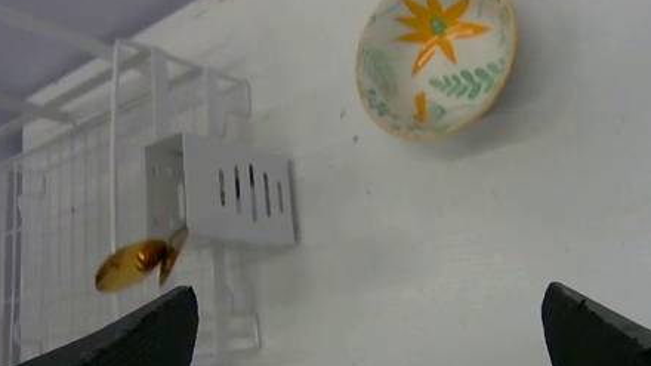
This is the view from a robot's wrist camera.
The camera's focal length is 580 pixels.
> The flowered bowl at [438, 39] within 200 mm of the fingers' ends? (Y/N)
N
